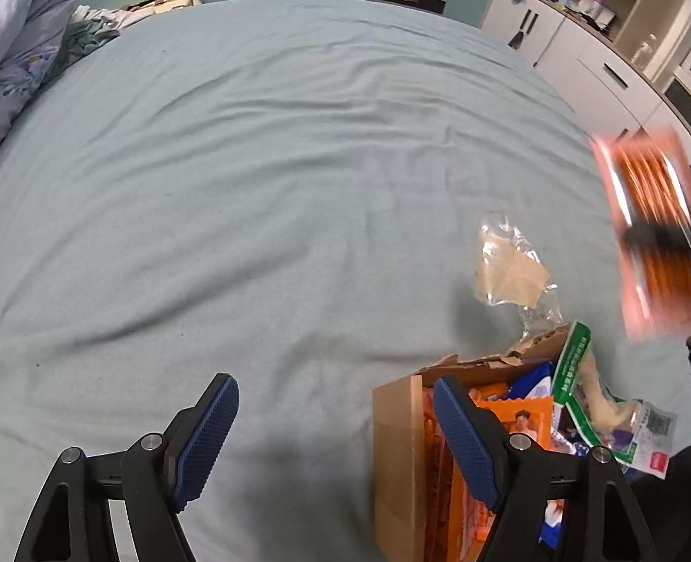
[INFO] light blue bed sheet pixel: (239, 201)
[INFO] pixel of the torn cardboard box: (393, 475)
